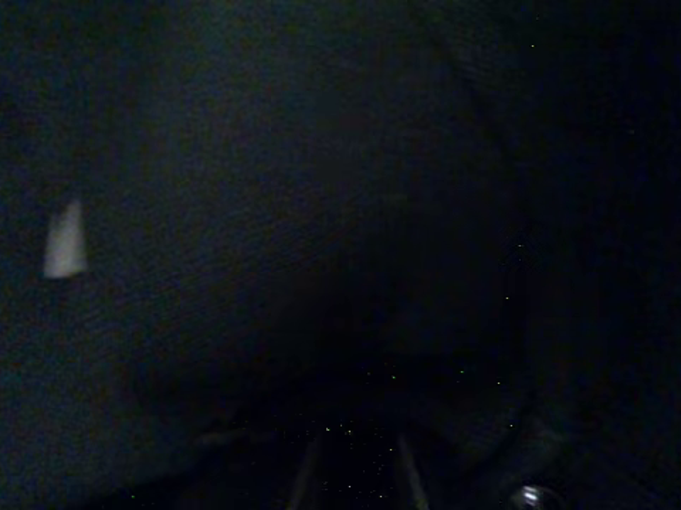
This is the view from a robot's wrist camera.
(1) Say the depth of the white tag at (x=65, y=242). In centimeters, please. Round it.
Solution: 12 cm
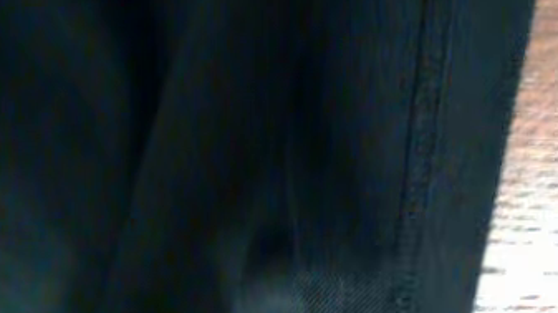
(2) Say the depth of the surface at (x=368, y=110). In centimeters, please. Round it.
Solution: 11 cm
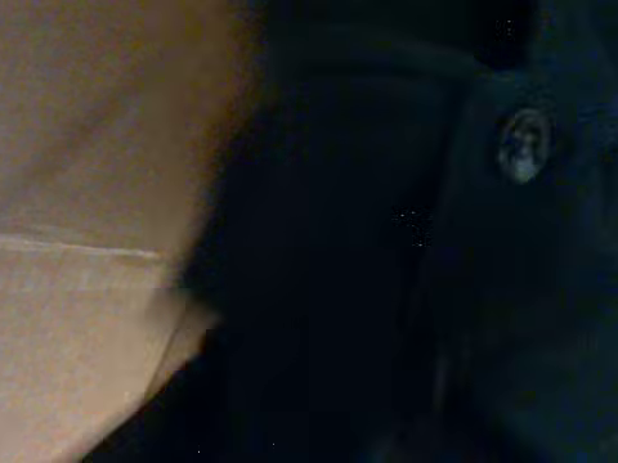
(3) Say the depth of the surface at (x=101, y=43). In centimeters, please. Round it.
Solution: 16 cm
